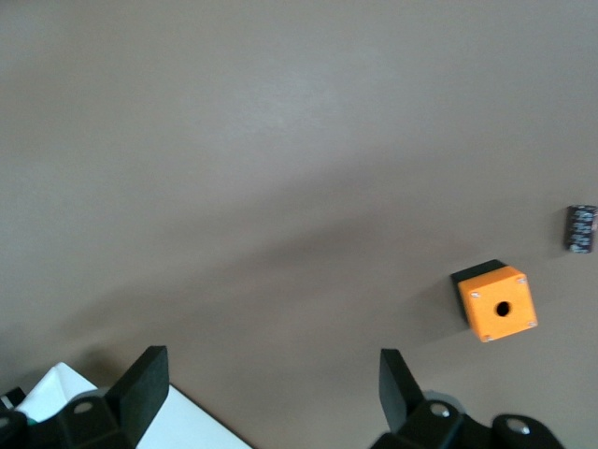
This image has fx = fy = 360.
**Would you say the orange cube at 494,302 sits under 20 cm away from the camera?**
No

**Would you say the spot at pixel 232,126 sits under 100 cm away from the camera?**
Yes

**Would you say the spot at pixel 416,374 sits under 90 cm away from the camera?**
Yes

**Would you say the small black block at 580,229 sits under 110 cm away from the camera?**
Yes

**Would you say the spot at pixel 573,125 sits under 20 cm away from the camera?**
No

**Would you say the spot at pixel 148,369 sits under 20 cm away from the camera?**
Yes

